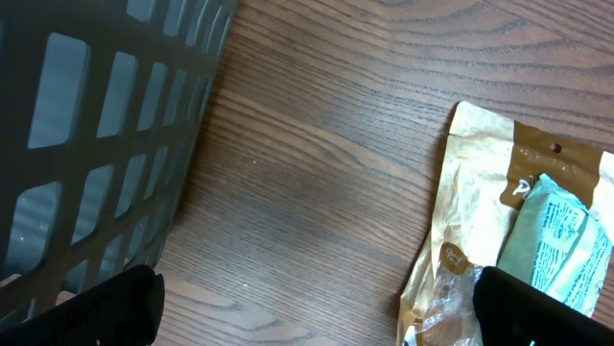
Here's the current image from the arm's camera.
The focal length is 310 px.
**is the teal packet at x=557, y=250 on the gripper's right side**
Yes

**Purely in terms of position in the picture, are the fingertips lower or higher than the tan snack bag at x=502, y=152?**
Lower

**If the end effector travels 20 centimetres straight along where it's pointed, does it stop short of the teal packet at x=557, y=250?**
No

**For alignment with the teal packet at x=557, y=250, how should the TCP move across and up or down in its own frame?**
157 millimetres to the right, 56 millimetres down

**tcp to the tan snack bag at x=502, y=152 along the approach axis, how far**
Roughly 129 millimetres

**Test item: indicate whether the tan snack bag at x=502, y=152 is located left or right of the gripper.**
Right

